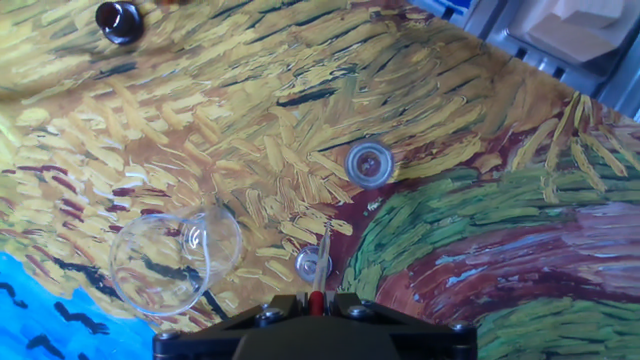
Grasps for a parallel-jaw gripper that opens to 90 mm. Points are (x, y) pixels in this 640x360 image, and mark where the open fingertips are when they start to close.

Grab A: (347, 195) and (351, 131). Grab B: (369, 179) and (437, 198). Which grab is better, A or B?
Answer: A

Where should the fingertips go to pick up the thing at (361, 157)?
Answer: [[335, 156], [402, 174]]

